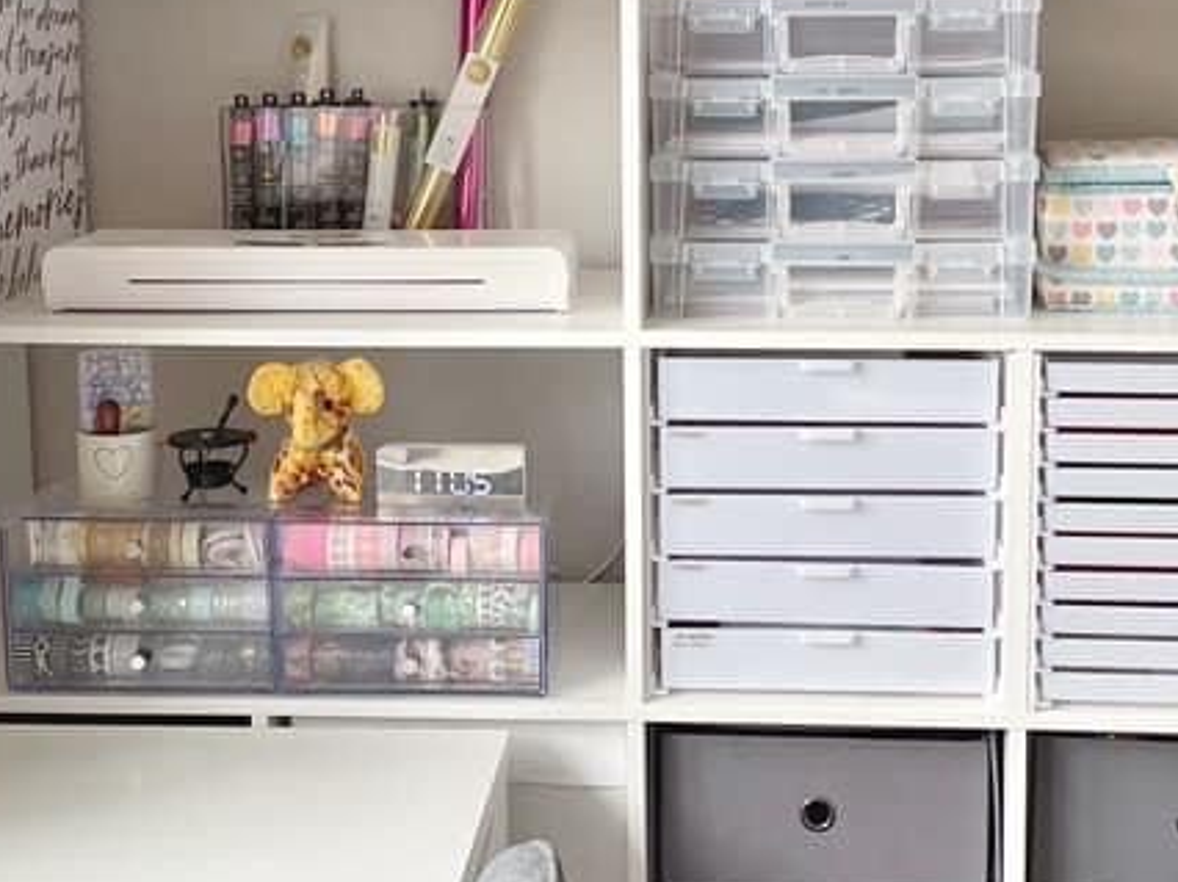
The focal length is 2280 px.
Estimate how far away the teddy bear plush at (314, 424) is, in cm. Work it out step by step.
Opposite edges: (318, 359), (319, 502)
Physical span: about 13.4 cm
Span in pixels = sqrt((319 - 318)^2 + (502 - 359)^2) = 143 px
Depth = focal length * physical span / span in pixels = 2280 * 13.4 / 143 = 213.7 cm
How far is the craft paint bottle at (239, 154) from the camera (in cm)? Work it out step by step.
Opposite edges: (239, 94), (241, 230)
Physical span: about 13.8 cm
Span in pixels = sqrt((241 - 239)^2 + (230 - 94)^2) = 136 px
Depth = focal length * physical span / span in pixels = 2280 * 13.8 / 136 = 231.4 cm
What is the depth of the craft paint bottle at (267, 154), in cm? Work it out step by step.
Opposite edges: (266, 94), (267, 229)
Physical span: about 13.5 cm
Span in pixels = sqrt((267 - 266)^2 + (229 - 94)^2) = 135 px
Depth = focal length * physical span / span in pixels = 2280 * 13.5 / 135 = 228.0 cm
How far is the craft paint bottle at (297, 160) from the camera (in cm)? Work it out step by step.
Opposite edges: (296, 92), (297, 229)
Physical span: about 13.7 cm
Span in pixels = sqrt((297 - 296)^2 + (229 - 92)^2) = 137 px
Depth = focal length * physical span / span in pixels = 2280 * 13.7 / 137 = 228.0 cm
